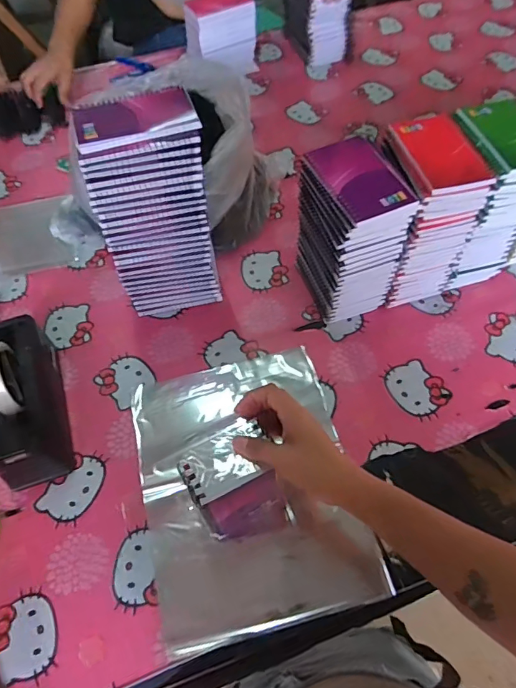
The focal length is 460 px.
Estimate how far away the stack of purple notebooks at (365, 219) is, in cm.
63.3
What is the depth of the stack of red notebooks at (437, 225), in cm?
65.1
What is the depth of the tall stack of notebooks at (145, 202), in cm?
62.5
